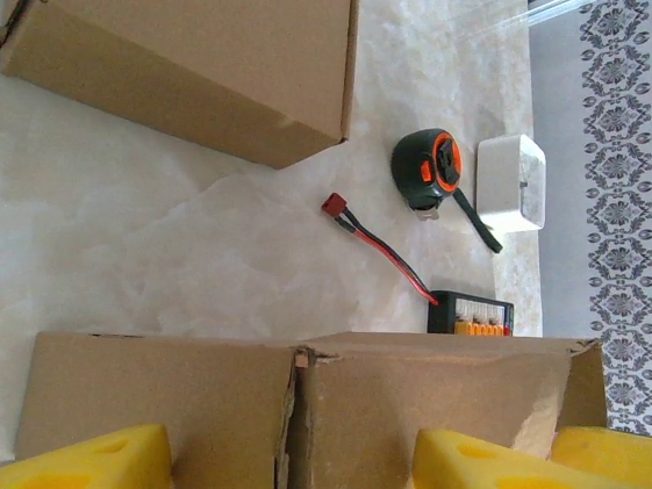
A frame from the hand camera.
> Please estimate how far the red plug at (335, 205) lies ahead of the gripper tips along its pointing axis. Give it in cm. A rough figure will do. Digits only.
22
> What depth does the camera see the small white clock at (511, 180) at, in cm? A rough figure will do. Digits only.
43
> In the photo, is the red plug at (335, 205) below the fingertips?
nope
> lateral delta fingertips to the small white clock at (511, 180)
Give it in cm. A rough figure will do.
right: 21
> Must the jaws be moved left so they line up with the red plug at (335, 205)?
nope
